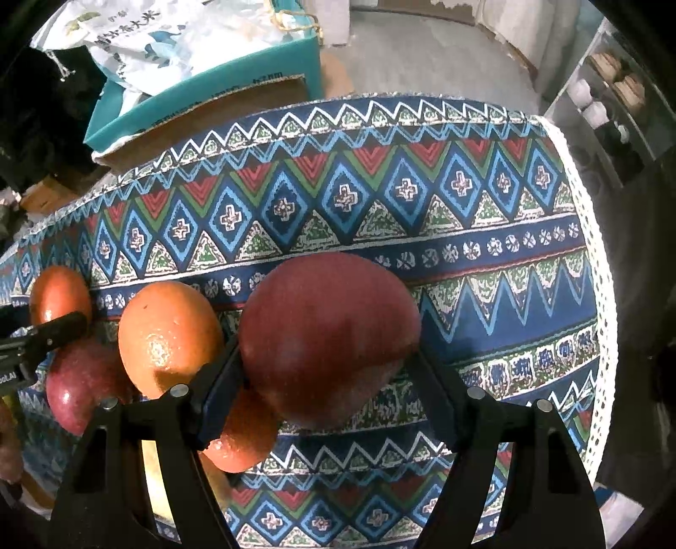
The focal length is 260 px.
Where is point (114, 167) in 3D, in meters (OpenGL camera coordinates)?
(-0.339, 0.168, -0.287)

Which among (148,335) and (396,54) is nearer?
(148,335)

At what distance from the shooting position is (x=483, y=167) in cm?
13.5

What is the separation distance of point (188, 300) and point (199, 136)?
0.11 m

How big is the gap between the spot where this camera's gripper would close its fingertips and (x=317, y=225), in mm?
66

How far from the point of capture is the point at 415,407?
0.12 metres

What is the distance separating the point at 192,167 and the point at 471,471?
197 mm

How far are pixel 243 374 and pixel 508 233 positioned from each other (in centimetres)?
16.6

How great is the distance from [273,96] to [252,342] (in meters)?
0.32

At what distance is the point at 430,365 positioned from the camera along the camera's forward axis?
0.09 m

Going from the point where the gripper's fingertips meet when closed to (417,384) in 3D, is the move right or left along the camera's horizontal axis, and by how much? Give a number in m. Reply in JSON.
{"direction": "right", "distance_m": 0.036}

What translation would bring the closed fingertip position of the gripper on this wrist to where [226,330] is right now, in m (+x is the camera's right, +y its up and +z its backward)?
(-0.060, 0.003, -0.013)

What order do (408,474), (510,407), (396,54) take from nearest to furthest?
(510,407)
(408,474)
(396,54)

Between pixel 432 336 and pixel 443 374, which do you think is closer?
pixel 443 374

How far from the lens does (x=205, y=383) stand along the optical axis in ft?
0.25

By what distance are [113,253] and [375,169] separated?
0.19 metres

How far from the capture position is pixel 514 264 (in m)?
0.13

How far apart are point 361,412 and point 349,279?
0.09 metres

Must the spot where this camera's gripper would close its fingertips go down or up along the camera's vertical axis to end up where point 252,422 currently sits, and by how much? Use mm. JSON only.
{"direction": "down", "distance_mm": 32}

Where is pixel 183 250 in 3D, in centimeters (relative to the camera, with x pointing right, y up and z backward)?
(-9.2, 1.4, -14.9)

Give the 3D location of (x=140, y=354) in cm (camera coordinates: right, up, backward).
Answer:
(-8.5, -3.7, -9.3)

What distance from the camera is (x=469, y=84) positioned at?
0.63 m

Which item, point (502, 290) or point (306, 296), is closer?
point (306, 296)

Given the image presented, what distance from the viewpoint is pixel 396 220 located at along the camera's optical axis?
0.471 ft

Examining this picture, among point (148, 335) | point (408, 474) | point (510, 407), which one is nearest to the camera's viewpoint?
point (510, 407)

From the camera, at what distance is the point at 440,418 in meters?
0.07

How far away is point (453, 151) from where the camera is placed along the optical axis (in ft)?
0.45
